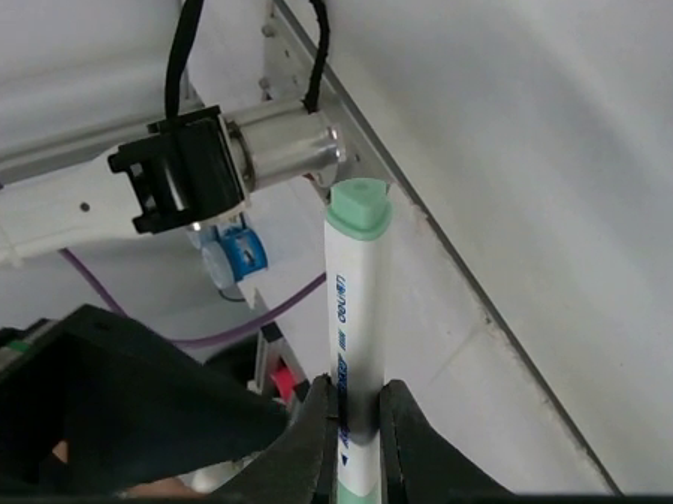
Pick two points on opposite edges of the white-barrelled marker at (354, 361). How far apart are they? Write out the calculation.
Actual span ≈ 1.1 cm
Edge pixels: (331, 361), (383, 363)
Apparent span = sqrt((383 - 331)^2 + (363 - 361)^2) = 52 px
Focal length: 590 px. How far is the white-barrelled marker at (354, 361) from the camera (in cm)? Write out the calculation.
Distance from the camera = focal length * actual span / apparent span = 590 * 1.1 / 52 = 12.5 cm
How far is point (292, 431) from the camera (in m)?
0.104
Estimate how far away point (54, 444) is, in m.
0.199
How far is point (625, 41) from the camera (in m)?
0.240
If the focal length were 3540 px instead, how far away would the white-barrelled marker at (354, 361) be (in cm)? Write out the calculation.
Distance from the camera = focal length * actual span / apparent span = 3540 * 1.1 / 52 = 74.9 cm
